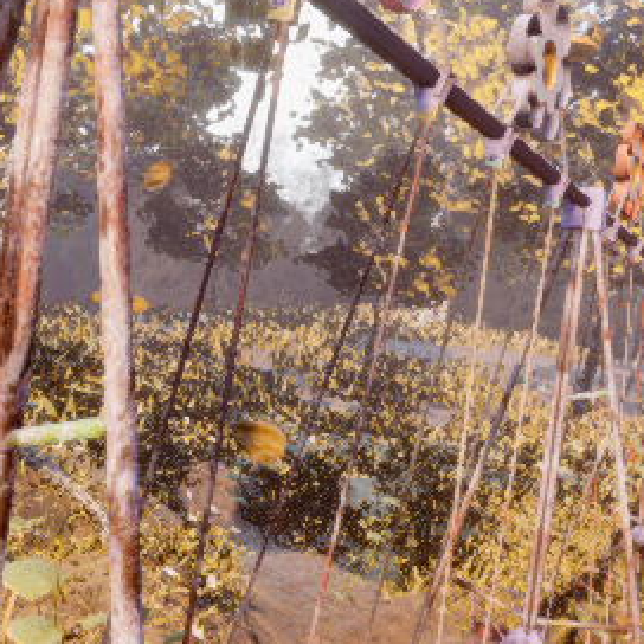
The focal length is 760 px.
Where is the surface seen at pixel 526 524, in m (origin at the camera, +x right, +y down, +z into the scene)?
(5.03, 4.89, 17.82)

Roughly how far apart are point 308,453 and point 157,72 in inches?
920

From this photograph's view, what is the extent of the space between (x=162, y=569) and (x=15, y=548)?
179 cm

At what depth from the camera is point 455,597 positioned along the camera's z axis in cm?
1239

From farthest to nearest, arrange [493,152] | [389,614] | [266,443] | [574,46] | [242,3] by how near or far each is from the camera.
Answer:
[242,3] > [574,46] > [389,614] > [493,152] > [266,443]

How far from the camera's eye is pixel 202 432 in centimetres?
2340

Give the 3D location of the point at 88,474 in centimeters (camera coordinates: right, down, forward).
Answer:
(-334, 225, 1164)

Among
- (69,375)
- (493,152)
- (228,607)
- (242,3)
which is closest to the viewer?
(493,152)

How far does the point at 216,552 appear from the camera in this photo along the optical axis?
460 inches

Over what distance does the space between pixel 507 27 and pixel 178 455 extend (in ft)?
198

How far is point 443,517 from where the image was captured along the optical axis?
1843cm

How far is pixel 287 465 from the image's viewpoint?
71.0ft

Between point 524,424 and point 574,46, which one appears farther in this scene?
point 524,424

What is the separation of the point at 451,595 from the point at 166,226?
35.6 metres

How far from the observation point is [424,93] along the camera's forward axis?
441 cm

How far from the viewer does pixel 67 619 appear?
30.1ft

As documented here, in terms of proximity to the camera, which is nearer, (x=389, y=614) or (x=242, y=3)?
(x=389, y=614)

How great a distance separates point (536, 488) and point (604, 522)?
2714mm

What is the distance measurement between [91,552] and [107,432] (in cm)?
889

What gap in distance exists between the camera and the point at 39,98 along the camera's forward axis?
2381 mm

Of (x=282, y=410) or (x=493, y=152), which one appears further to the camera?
(x=282, y=410)

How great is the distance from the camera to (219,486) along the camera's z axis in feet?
61.0

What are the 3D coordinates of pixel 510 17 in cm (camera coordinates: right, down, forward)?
(1704, -2704, 6590)
